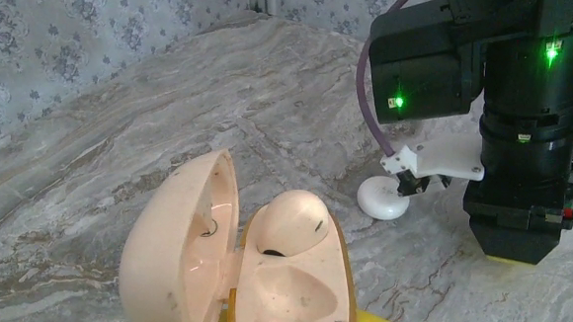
Imagine someone sliding the earbud over to the lid. Right or left, in the image?
left

Looking at the frame, which way is the peach charging case at (291, 308) from the earbud, up or down?
down

Is the lid on the right-hand or left-hand side of the peach charging case at (291, 308) in this picture?
left

Picture-wise, does getting the peach charging case at (291, 308) to the lid require moving it down or up?
up

